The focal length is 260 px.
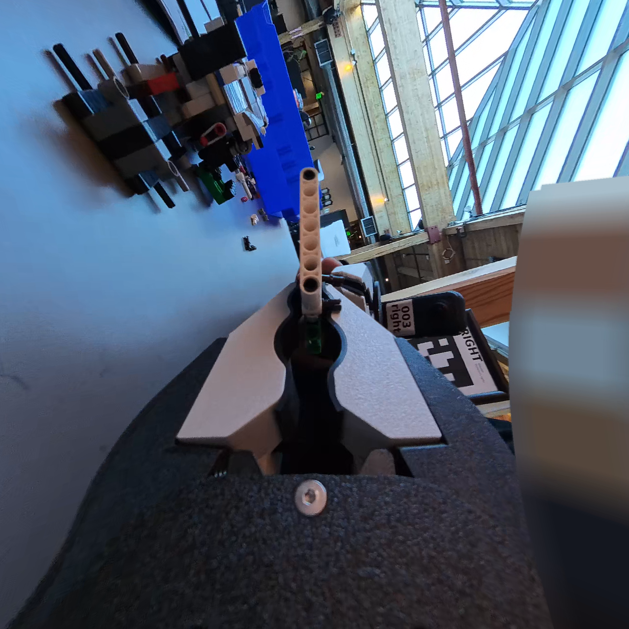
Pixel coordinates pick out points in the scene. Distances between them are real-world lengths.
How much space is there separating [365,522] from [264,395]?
0.04 meters

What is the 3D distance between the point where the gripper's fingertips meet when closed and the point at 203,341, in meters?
0.07

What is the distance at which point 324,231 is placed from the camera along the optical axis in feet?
13.61

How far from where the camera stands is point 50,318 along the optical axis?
8.1cm

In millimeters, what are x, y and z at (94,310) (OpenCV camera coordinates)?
(-80, -1, 96)

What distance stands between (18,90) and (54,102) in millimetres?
14

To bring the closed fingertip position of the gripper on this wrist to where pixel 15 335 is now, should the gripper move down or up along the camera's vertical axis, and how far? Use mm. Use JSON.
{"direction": "down", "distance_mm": 20}

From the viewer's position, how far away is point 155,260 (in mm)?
136

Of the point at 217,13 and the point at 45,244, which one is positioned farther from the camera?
the point at 217,13

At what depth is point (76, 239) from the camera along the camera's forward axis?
9.7 cm

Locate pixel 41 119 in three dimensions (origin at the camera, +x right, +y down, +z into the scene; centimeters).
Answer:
(-10.0, -7.1, 9.6)

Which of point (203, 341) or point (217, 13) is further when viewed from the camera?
point (217, 13)

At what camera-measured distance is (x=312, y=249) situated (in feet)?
0.33

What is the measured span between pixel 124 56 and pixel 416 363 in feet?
0.80

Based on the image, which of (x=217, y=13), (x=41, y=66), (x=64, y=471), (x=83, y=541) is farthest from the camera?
(x=217, y=13)

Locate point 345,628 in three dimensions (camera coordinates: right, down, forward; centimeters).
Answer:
(0.4, 4.3, 3.6)

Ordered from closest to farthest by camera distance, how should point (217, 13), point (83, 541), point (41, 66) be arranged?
point (83, 541) < point (41, 66) < point (217, 13)

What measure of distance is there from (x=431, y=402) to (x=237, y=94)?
23.6cm

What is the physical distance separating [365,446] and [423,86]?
21.741 feet

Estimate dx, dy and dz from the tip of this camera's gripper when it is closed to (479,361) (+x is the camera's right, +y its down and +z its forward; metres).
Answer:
(0.413, 0.132, 0.507)

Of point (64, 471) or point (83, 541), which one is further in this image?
point (64, 471)

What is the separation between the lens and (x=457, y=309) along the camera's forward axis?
0.26 meters

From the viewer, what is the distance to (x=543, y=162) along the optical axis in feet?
14.35

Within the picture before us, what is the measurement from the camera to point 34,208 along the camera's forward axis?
0.09 metres

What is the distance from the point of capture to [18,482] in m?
0.06

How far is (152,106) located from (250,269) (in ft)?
0.54

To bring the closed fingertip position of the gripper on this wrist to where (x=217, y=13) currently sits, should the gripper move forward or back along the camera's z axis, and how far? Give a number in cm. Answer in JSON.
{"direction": "forward", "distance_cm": 42.2}
